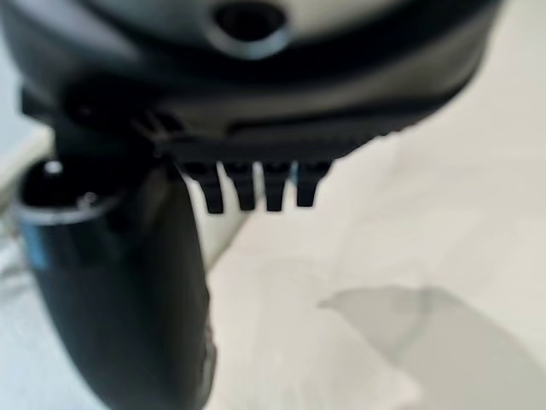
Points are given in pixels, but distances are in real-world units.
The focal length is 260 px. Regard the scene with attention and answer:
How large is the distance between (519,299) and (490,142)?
0.651ft

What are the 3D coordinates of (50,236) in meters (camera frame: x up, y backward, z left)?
(-0.005, -0.059, 0.051)

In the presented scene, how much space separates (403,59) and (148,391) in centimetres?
12.3

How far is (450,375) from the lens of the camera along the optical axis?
20.0 centimetres

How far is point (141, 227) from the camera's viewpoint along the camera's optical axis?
0.225ft

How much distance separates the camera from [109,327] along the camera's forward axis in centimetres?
7.6

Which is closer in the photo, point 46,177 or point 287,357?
point 46,177

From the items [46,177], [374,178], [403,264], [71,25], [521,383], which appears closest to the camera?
[71,25]

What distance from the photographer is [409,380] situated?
21.3 centimetres

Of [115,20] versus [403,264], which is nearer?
[115,20]

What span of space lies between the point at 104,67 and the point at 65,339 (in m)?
0.078

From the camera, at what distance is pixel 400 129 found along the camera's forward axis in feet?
0.218

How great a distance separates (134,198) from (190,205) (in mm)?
24

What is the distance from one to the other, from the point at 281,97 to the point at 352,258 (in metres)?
0.298

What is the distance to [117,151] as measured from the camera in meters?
0.062

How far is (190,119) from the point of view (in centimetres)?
6.0

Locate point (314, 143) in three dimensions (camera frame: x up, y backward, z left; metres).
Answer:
(0.021, -0.075, -0.012)

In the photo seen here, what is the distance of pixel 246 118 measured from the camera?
0.061 metres

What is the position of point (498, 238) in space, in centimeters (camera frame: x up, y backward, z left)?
(-2.4, -24.0, -21.2)

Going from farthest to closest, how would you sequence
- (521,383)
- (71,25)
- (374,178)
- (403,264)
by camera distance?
(374,178) → (403,264) → (521,383) → (71,25)

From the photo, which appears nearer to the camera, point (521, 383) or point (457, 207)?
point (521, 383)

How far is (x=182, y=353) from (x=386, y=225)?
292mm

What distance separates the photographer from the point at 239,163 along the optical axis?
0.295 ft
